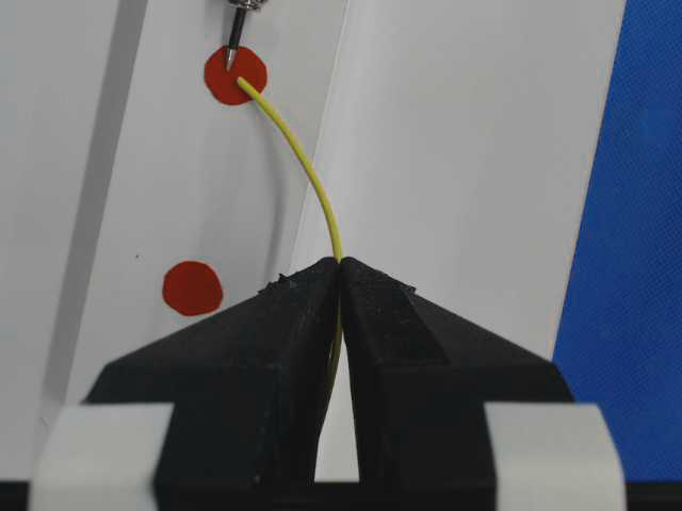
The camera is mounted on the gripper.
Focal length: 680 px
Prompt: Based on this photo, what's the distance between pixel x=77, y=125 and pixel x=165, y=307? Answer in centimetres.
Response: 6.2 centimetres

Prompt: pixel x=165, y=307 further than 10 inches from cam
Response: No

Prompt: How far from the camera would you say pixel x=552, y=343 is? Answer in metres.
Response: 0.223 metres

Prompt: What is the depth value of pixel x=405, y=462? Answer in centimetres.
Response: 6.4 centimetres

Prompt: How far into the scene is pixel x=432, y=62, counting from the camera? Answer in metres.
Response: 0.212 metres

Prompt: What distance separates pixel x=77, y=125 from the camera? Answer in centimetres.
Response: 20.2 centimetres

